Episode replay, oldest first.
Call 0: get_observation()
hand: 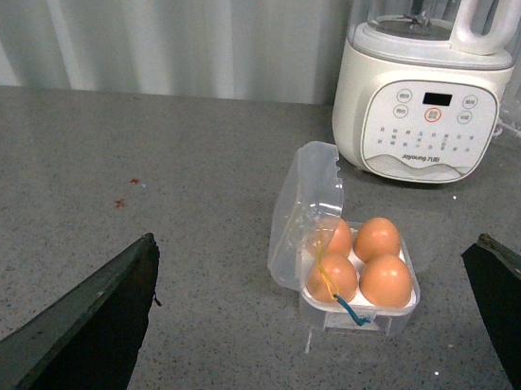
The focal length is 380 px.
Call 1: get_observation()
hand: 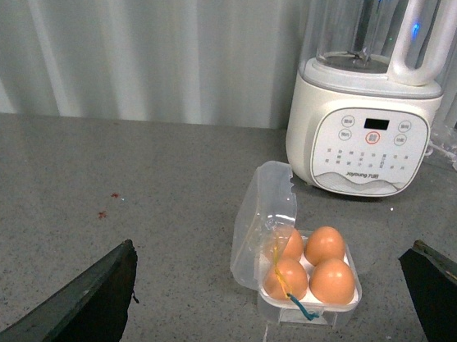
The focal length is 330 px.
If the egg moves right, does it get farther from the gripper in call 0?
Yes
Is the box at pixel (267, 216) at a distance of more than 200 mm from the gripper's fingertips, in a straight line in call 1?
No
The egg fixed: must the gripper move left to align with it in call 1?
No
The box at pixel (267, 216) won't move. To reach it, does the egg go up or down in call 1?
up
